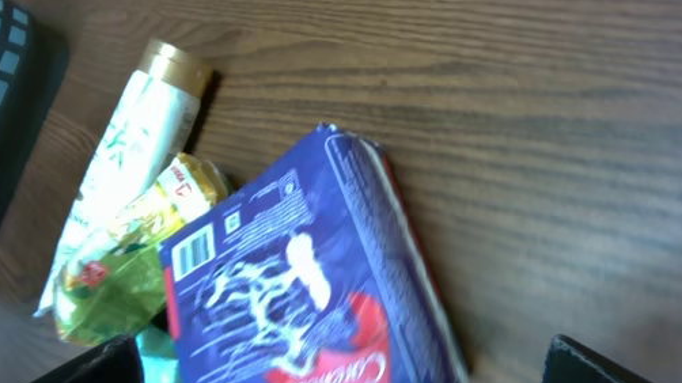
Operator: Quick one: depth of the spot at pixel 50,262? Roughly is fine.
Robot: 42 cm
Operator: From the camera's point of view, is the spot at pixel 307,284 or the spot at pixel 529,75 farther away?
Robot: the spot at pixel 529,75
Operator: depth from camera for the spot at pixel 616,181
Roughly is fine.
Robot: 17 cm
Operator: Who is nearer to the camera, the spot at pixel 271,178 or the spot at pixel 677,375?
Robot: the spot at pixel 677,375
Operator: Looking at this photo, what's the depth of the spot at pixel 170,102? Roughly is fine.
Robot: 30 cm
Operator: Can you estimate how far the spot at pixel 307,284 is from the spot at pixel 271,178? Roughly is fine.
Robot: 5 cm
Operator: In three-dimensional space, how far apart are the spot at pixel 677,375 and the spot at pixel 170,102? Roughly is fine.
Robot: 31 cm
